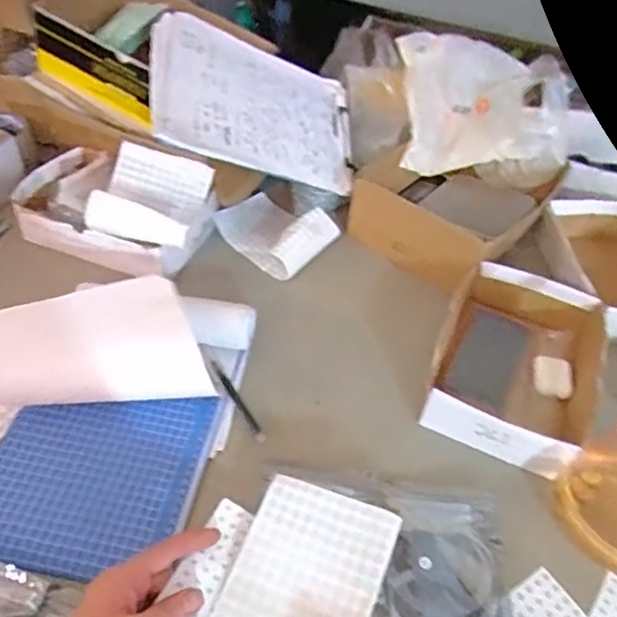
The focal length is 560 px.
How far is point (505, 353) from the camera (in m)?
0.637
